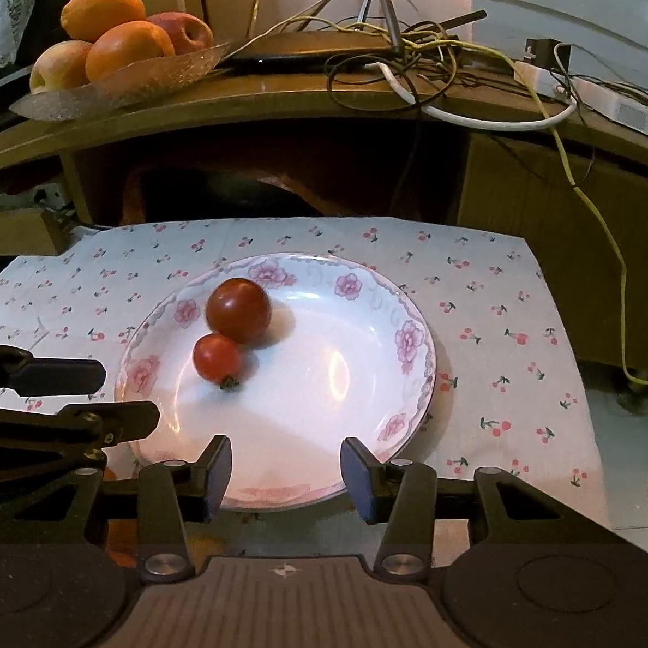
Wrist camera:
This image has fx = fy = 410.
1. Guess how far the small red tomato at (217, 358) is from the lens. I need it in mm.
232 mm
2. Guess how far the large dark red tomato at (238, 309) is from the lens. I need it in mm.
236 mm
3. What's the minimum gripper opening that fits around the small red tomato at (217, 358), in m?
0.031 m
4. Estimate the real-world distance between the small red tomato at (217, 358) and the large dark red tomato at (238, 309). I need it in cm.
3.1 cm
